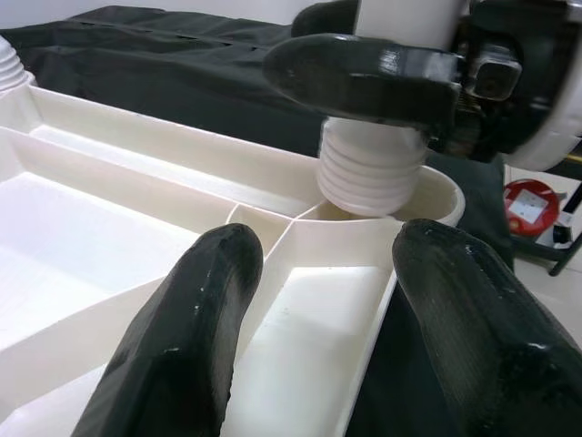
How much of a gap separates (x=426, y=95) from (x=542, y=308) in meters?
0.060

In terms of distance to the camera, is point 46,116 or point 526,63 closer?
point 526,63

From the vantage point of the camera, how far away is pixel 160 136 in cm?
22.9

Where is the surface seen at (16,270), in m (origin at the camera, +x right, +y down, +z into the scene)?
(-0.137, 0.027, 0.181)

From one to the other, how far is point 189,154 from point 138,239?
0.060 meters

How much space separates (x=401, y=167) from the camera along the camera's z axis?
14.2cm

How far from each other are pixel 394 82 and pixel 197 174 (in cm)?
15.8

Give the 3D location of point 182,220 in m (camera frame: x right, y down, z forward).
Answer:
(-0.062, 0.002, 0.206)

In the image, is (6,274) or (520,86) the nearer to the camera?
(520,86)

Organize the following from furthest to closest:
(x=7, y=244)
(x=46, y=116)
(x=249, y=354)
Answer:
(x=46, y=116), (x=7, y=244), (x=249, y=354)

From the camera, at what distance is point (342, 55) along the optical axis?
9.5 cm

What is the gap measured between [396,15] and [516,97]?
4.3 cm

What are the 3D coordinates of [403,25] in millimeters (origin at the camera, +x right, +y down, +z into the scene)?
(31, -55, 105)

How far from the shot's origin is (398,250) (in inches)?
3.82

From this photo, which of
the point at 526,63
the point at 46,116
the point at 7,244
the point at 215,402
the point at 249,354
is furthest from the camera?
the point at 46,116

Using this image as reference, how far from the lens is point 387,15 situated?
0.346 feet

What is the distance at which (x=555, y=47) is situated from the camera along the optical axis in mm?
100

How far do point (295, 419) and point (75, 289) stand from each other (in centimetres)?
11.8

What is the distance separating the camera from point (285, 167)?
0.651ft

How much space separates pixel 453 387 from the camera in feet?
0.223

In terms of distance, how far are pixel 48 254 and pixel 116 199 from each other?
0.051 meters

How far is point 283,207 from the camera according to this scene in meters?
0.209
